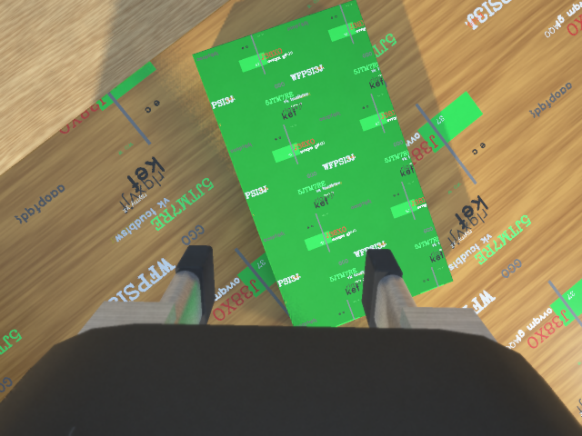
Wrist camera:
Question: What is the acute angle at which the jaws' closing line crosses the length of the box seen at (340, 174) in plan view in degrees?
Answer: 69

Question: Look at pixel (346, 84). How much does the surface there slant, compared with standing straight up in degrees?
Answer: 90

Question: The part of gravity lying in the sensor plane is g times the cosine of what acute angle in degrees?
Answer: 85

